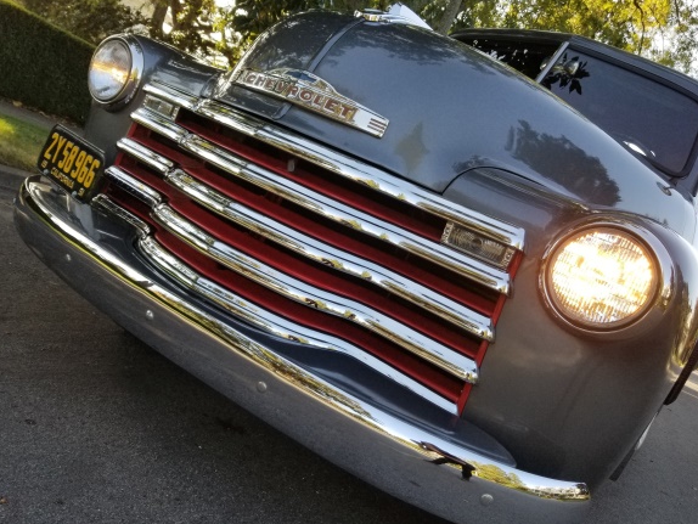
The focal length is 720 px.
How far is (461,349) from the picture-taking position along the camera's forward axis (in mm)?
2212

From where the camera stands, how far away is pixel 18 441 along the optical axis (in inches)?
94.8

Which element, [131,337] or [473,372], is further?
[131,337]

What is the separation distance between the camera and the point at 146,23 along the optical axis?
2124 centimetres

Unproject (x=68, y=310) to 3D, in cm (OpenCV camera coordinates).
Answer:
(-147, 26, 379)

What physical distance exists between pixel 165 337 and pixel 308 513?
86 centimetres

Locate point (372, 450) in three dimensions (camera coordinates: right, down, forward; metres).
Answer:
(0.07, 0.53, 2.02)

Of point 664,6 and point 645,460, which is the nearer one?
point 645,460

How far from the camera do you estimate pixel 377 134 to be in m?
2.45

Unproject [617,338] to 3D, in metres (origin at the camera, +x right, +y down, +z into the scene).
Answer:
(0.75, 0.21, 2.02)

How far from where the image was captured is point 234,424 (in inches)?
122

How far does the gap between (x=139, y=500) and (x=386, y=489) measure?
82cm

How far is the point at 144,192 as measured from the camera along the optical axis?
9.02ft

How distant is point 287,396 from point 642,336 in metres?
1.01

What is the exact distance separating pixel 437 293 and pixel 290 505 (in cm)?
100

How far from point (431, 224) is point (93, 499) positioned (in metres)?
1.36

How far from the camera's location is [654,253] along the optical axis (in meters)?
2.00

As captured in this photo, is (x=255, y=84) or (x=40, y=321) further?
(x=40, y=321)

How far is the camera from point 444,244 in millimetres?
2227

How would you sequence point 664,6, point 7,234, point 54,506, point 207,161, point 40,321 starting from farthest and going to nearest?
point 664,6 → point 7,234 → point 40,321 → point 207,161 → point 54,506

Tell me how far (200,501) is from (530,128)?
1736 mm

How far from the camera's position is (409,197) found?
225 cm

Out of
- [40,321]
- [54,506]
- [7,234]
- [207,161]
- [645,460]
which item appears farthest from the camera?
[645,460]
